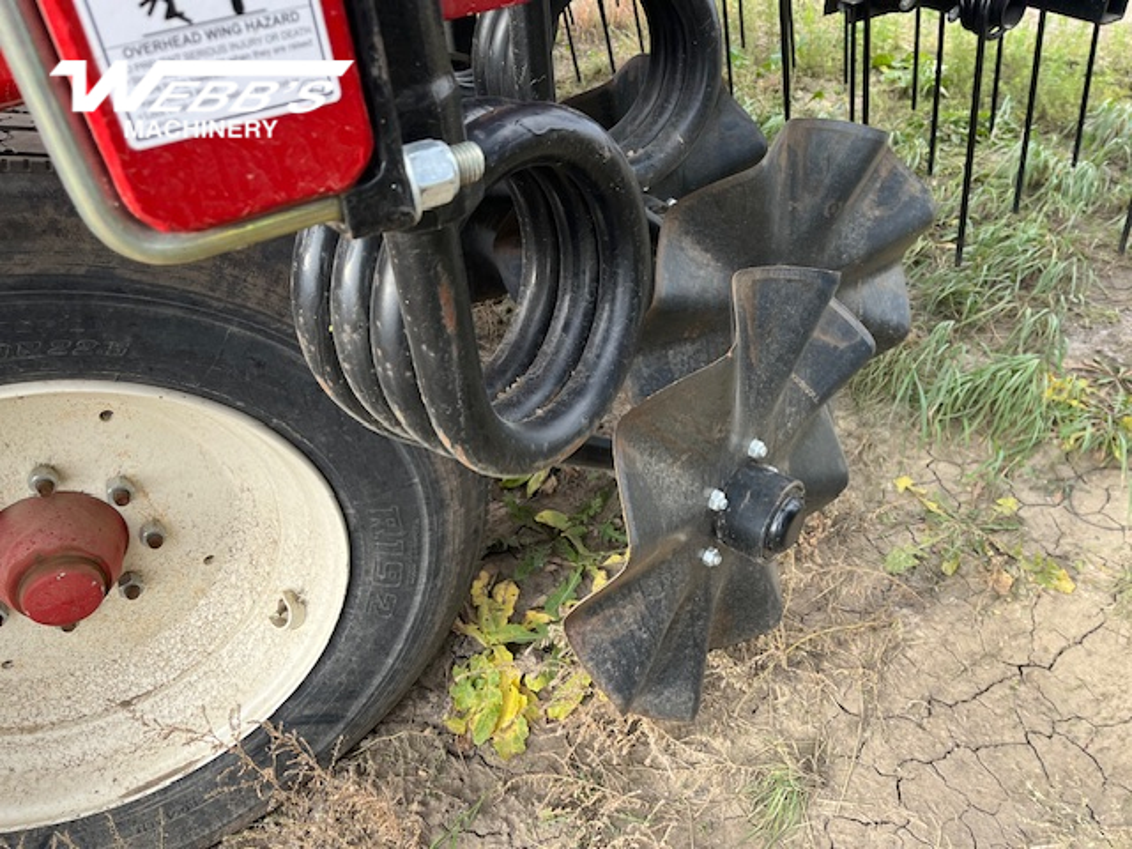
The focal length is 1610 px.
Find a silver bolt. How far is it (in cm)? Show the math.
Pixel: (441, 170)
Edges: (409, 183), (483, 156)
Apparent size = sqrt((483 - 409)^2 + (183 - 156)^2) = 79 px
Physical size: about 4.9 cm
Depth = focal length * physical size / apparent size = 1610 * 4.9 / 79 = 99.9 cm
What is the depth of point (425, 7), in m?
0.991
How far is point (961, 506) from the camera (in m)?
1.990
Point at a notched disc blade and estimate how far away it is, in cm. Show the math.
Pixel: (697, 462)
Edges: (619, 706), (814, 271)
Apparent size = sqrt((814 - 619)^2 + (706 - 271)^2) = 477 px
Physical size: about 43.3 cm
Depth = focal length * physical size / apparent size = 1610 * 43.3 / 477 = 146.1 cm
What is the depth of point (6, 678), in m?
1.614
